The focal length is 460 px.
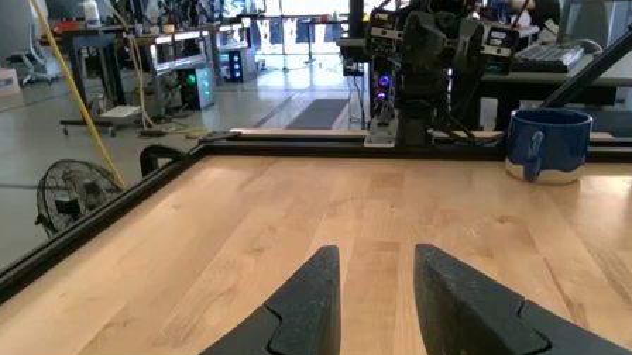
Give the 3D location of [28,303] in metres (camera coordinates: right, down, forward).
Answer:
(-0.255, 0.112, 0.411)

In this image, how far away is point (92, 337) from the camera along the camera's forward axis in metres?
0.36

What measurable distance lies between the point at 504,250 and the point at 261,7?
4.69 m

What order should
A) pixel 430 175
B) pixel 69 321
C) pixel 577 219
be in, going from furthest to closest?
pixel 430 175, pixel 577 219, pixel 69 321

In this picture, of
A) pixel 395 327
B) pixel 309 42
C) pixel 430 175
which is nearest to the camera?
pixel 395 327

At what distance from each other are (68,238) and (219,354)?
1.672 feet

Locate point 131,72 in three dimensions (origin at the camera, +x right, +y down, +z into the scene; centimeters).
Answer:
(-161.0, -92.2, 405.0)

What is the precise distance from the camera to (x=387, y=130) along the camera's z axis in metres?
0.79

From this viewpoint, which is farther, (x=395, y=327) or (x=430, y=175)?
(x=430, y=175)

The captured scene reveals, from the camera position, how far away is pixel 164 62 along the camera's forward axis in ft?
12.69

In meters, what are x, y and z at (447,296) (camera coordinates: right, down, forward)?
(0.024, 0.021, 0.081)

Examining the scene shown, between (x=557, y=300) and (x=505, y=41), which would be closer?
(x=557, y=300)

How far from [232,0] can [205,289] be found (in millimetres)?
4775

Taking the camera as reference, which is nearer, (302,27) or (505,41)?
(505,41)

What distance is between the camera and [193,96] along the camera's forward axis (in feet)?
13.43

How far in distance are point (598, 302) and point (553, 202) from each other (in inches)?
8.38

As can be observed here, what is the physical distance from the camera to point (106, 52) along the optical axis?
3.90 metres

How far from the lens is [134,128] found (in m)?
3.95

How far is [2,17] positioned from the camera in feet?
17.06

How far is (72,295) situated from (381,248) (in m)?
0.30

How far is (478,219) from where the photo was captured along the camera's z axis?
1.719 feet

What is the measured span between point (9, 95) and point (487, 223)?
20.337 feet

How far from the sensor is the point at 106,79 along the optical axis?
398.1 cm
